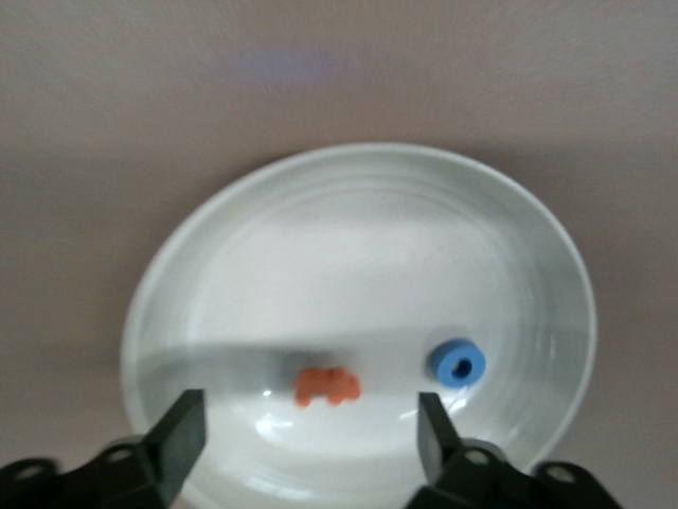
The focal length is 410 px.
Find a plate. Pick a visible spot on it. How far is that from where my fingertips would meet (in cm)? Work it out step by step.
Where the fingertips would meet: at (314, 405), depth ≈ 16.4 cm
Plate: at (354, 257), depth ≈ 17.7 cm
Forward = object depth − fingertip depth = 17.7 − 16.4 = 1.3 cm
Right of the fingertips ≈ 1.6 cm
Down from the fingertips ≈ -5.9 cm
Distance = √(forward² + right² + down²) = √(1.3² + 1.6² + (-5.9)²) = 6.2 cm
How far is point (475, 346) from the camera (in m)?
0.197
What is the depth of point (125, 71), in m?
0.150
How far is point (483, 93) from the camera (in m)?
0.165
